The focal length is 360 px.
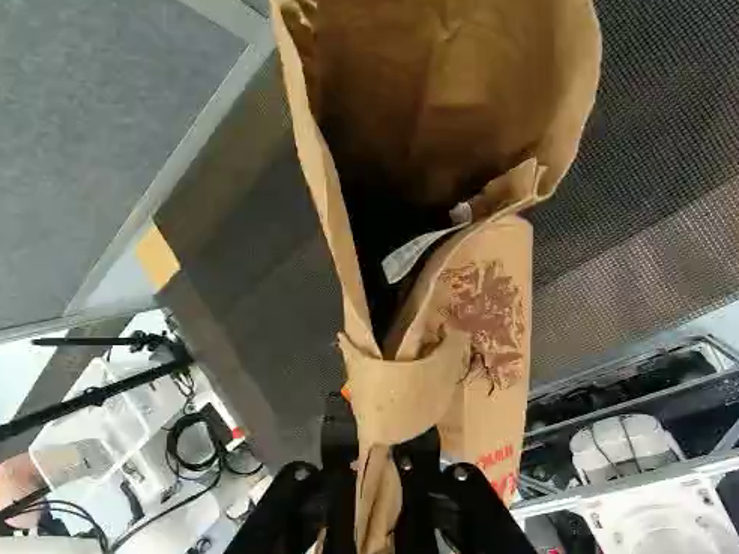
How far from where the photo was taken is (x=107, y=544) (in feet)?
2.35

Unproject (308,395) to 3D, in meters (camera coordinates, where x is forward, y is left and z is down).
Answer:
(0.660, 0.116, 0.226)

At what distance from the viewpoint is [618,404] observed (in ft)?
2.49

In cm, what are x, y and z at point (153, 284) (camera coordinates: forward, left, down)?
(78.6, 46.5, 1.9)

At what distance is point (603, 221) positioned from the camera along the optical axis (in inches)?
17.22

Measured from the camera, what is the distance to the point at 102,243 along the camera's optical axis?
30.75 inches

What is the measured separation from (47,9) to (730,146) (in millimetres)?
734

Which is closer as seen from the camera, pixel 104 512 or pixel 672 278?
pixel 672 278

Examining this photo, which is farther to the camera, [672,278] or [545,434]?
[545,434]

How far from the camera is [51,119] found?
0.50 metres

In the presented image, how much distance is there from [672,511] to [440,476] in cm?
64.1

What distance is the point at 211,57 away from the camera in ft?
1.85

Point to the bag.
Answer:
(440, 38)

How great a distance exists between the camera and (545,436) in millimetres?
756

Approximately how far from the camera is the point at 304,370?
25.83 inches

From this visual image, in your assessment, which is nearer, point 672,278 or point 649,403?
point 672,278

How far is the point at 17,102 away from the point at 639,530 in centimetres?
105.2

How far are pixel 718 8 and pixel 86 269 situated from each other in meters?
1.12
